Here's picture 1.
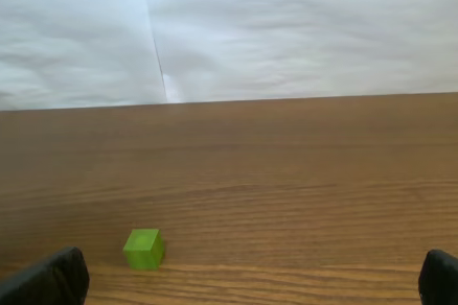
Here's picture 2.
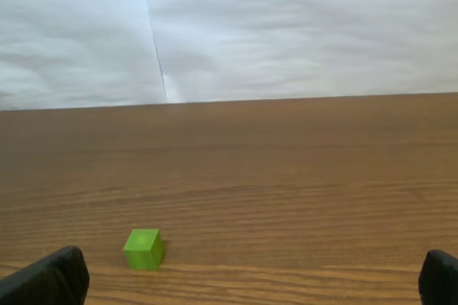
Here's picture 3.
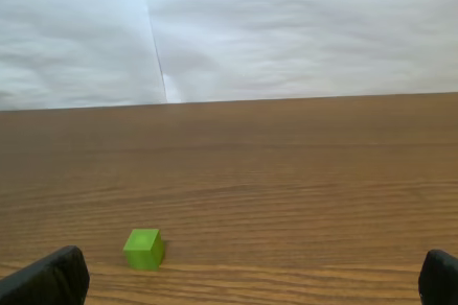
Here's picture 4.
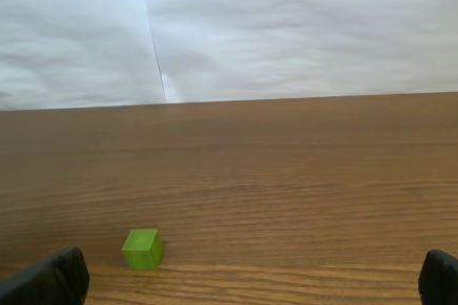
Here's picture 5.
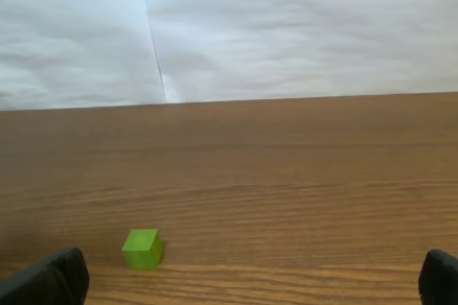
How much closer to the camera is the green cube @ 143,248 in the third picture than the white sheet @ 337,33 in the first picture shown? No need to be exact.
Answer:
254mm
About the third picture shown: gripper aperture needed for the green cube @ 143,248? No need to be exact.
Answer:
37mm
